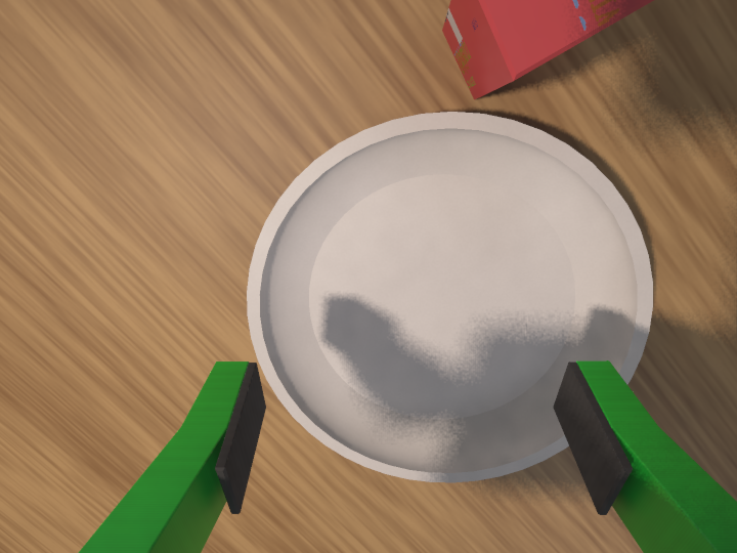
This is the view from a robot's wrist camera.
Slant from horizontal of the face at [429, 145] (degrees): 39
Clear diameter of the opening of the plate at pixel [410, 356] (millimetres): 124
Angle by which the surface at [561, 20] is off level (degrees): 0
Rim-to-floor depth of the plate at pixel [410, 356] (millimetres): 13
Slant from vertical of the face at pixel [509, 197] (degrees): 89
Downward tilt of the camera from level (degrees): 71
